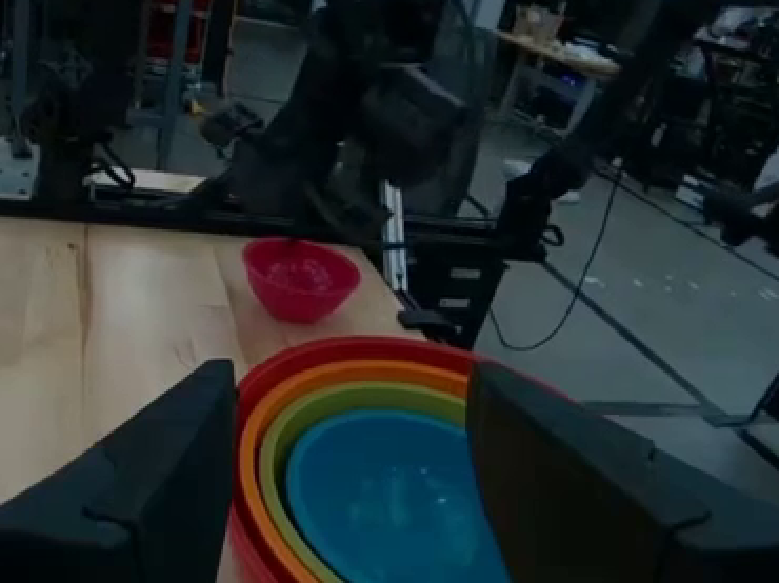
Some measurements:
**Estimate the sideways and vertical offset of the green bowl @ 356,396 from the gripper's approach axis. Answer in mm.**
Right 21 mm / down 156 mm

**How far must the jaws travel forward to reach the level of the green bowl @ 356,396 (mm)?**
About 272 mm

